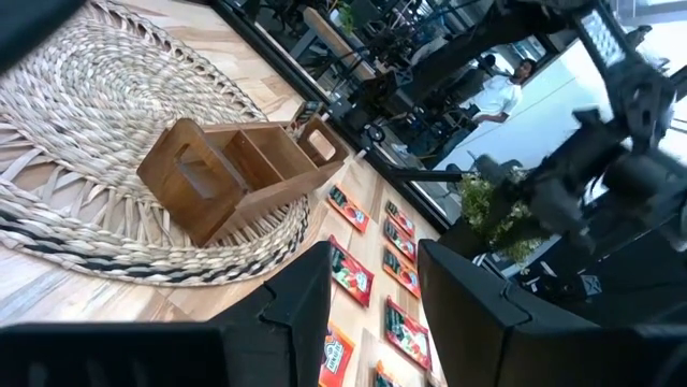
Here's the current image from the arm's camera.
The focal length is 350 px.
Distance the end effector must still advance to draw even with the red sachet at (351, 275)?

About 24.4 centimeters, forward only.

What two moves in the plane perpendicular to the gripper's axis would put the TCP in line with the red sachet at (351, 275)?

Shift 0.4 centimeters left and 16.3 centimeters down.

